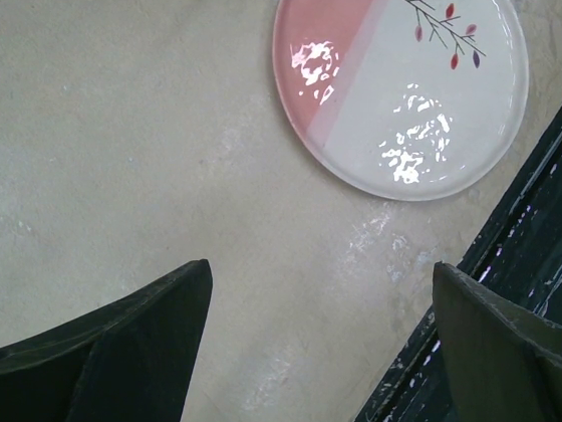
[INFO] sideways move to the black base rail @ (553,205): 191 mm right
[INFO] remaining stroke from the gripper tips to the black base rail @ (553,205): 165 mm
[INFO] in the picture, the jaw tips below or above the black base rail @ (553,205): below
